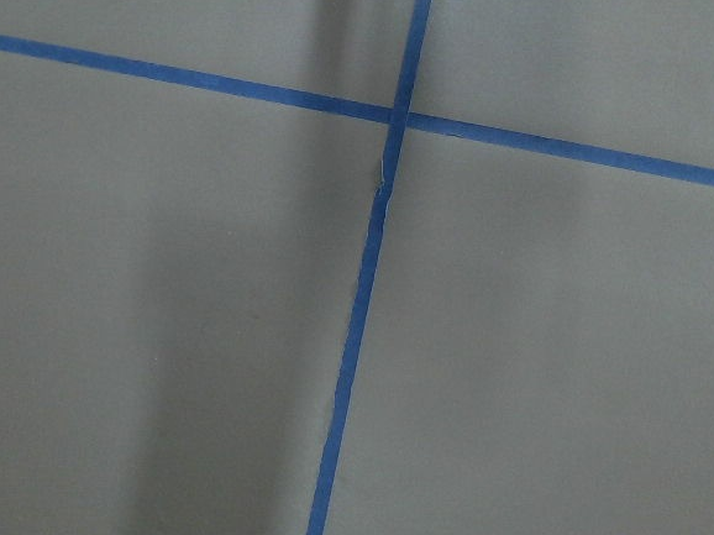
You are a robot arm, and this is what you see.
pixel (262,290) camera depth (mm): 358
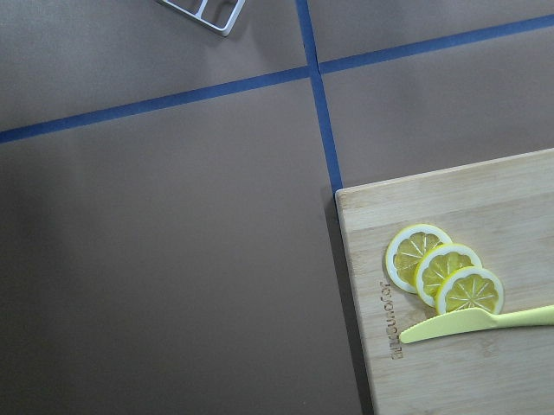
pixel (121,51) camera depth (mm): 345
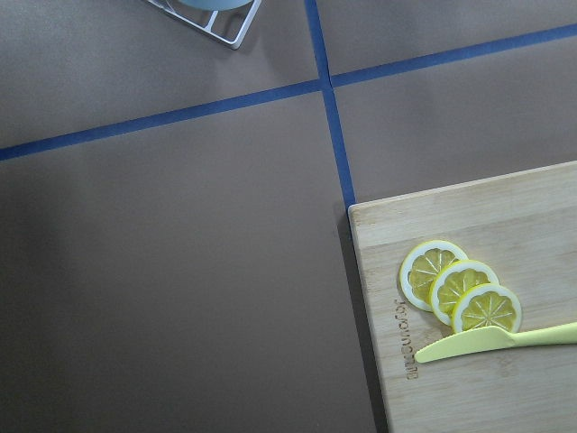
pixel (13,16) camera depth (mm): 353
